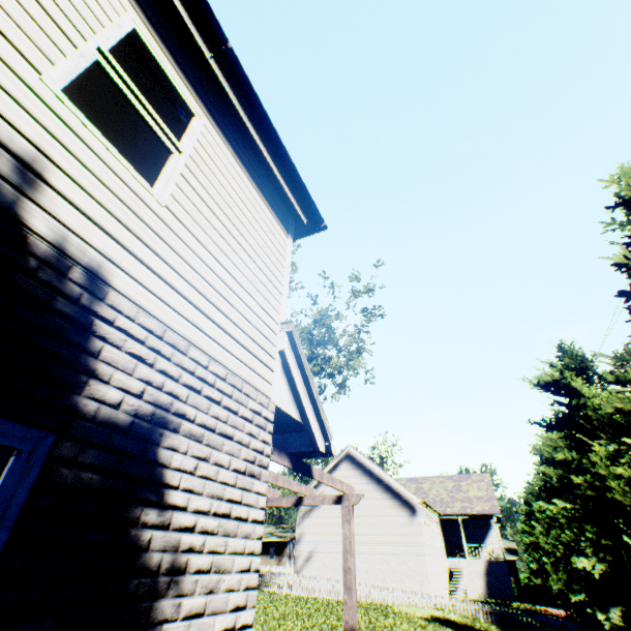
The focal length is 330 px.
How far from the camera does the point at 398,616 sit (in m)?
16.7

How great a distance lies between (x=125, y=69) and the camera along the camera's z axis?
3.93 m

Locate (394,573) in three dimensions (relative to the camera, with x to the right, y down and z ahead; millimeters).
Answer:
(5476, 18041, 23065)

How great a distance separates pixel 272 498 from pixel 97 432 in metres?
5.30

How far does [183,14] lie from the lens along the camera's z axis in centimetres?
358

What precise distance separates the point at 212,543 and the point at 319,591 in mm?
27115

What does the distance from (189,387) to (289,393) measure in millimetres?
1677

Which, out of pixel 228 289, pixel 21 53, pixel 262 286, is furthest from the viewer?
pixel 262 286

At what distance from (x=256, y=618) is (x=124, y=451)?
17.2m

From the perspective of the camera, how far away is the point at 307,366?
171 inches

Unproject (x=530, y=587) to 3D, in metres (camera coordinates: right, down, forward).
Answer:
(23.96, 30.41, 37.12)

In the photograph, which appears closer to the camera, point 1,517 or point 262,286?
point 1,517

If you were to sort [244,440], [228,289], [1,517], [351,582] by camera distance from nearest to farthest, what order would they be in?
[1,517] < [244,440] < [228,289] < [351,582]

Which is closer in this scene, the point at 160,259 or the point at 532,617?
the point at 160,259

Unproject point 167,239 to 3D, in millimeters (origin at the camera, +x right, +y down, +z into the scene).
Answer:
(-1256, -641, 2776)

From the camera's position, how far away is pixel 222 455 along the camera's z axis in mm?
2781

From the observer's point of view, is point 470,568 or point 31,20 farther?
point 470,568

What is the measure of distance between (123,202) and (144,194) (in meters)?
0.25

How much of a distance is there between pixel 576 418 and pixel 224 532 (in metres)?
16.0

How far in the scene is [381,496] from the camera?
26.1 m

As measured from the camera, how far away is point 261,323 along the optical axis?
388 cm

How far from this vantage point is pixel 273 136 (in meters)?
4.56

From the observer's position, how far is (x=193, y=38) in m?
3.71
